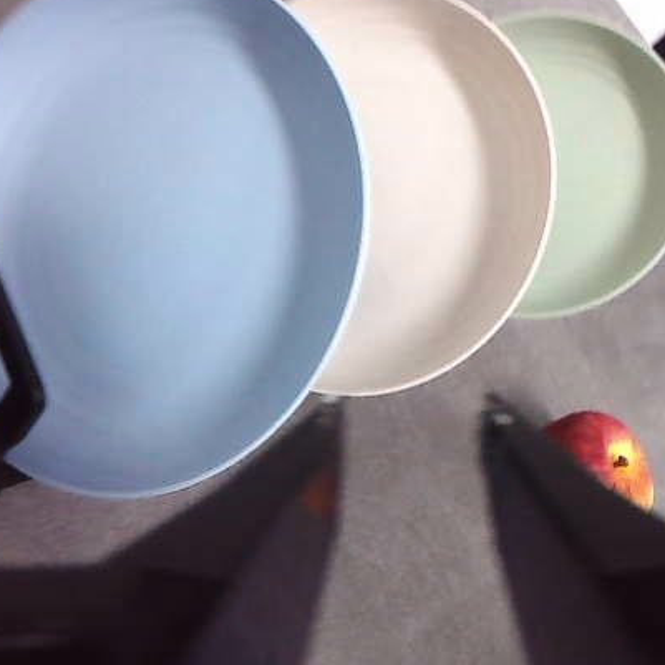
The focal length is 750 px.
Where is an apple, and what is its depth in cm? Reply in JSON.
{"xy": [594, 436], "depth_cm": 42.4}
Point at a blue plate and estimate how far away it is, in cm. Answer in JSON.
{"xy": [148, 135], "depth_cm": 31.0}
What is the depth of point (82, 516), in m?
0.314
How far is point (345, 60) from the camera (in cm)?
37.9
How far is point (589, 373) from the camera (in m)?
0.563
